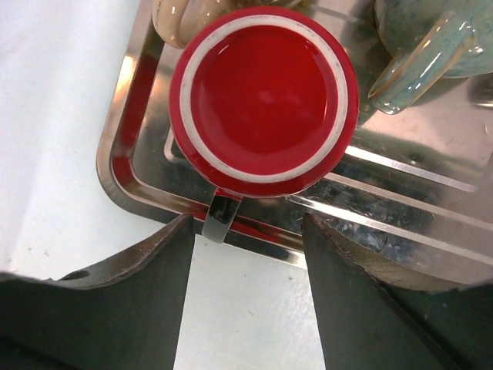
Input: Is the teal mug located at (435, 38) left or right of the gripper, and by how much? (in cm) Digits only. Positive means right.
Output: 8.9
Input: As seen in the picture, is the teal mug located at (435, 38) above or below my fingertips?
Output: above
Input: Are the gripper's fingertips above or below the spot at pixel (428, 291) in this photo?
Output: above
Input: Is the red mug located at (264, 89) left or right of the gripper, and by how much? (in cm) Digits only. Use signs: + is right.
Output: 0.7
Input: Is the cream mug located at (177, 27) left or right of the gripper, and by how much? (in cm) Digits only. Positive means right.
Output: -3.8
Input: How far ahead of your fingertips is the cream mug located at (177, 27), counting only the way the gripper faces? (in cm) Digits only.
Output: 8.9
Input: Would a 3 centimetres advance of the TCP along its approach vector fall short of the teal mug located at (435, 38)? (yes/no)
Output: yes
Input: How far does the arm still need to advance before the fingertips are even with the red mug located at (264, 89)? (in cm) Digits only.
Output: 3.3
